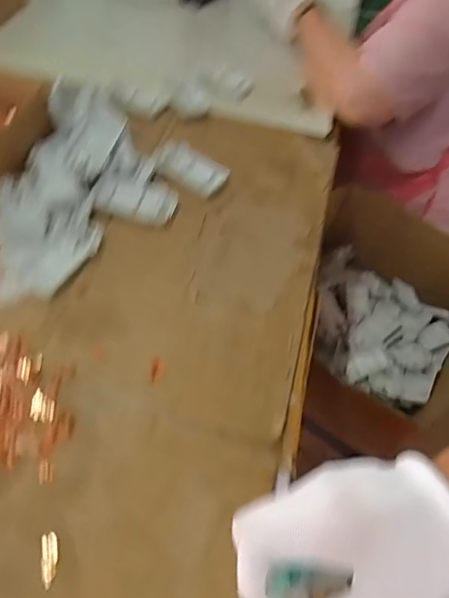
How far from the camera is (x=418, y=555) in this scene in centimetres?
23.9

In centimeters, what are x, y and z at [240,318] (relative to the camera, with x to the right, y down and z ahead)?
(1.6, 1.9, 48.4)

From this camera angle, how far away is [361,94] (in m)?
0.685

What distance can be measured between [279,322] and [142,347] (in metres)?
0.135

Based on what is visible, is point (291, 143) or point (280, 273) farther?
point (291, 143)

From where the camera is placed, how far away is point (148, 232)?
1.753 ft

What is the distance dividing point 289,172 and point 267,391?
0.304m

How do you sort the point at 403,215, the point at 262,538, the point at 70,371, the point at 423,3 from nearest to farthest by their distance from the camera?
the point at 262,538 < the point at 70,371 < the point at 423,3 < the point at 403,215

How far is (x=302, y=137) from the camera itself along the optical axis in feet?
2.139

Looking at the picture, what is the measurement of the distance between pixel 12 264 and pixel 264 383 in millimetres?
276

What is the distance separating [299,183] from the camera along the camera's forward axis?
60.7cm

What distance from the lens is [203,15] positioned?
2.805ft

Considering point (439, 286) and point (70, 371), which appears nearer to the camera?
point (70, 371)

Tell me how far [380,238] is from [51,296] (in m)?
0.578

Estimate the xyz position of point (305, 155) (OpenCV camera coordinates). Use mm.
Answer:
(104, -185, 632)

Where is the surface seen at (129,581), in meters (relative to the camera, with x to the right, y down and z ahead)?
(-0.066, 0.198, 0.345)

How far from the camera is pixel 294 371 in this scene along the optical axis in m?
0.450

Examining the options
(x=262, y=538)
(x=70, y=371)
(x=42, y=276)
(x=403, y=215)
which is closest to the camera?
(x=262, y=538)

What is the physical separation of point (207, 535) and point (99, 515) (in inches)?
3.23

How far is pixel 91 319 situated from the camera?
18.25 inches

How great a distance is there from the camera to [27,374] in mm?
417

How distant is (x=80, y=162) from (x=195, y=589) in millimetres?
435
